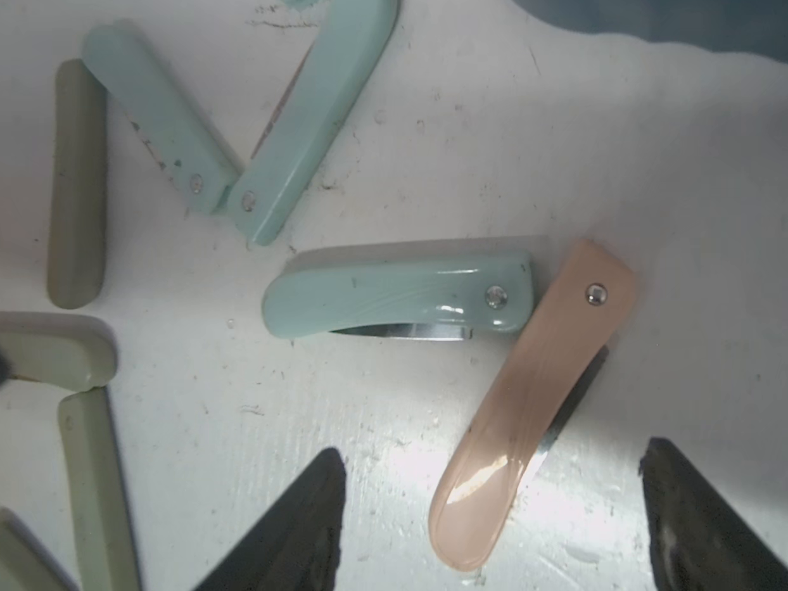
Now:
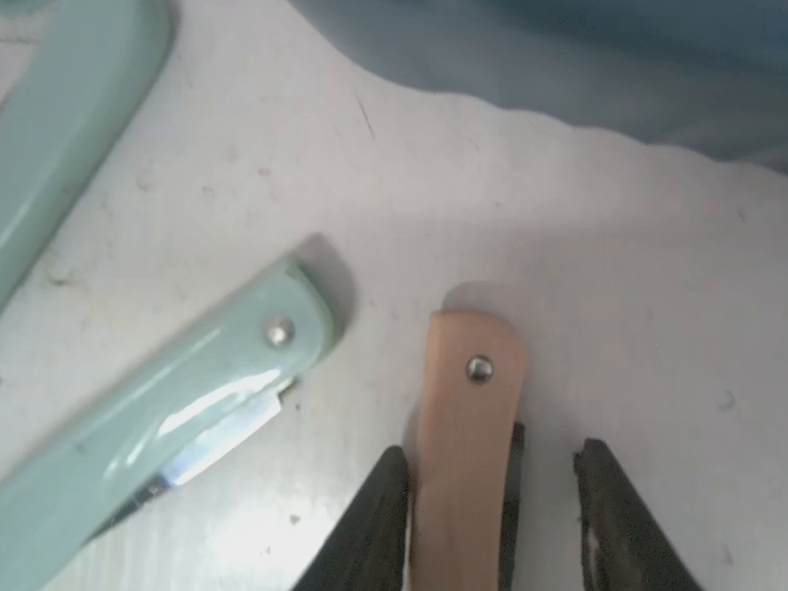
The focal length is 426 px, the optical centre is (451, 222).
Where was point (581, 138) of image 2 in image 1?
[724, 66]
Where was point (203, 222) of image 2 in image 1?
[416, 145]
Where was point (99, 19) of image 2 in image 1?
[355, 6]
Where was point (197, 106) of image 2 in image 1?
[413, 62]
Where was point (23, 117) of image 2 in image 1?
[311, 76]
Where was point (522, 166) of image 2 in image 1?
[667, 93]
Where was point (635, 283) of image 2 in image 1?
[771, 192]
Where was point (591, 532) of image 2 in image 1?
on the gripper
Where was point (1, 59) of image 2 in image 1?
[293, 41]
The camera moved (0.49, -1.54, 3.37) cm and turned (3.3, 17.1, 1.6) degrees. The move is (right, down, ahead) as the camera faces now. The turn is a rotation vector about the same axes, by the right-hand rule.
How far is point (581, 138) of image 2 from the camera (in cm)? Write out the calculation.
In image 1: (724, 66)
Lens distortion: small, but non-square pixels can throw off triangulation
Depth ≈ 10.1 cm
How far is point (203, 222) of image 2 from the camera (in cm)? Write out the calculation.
In image 1: (416, 145)
Lens distortion: small
With the camera's turn undone = (416, 145) rotated by (-3.3, -17.1, -1.6) degrees = (280, 168)
Parallax in x = 280 - 203 = 77 px
Pixels from centre = 280 - 451 = -171 px
Depth = (focal length * move right - pixels from centre * move ahead) / parallax = (426 * 0.49 - (-171) * 3.37) / 77 = (208.74 - (-576.27)) / 77 = 785.01 / 77 = 10.2 cm
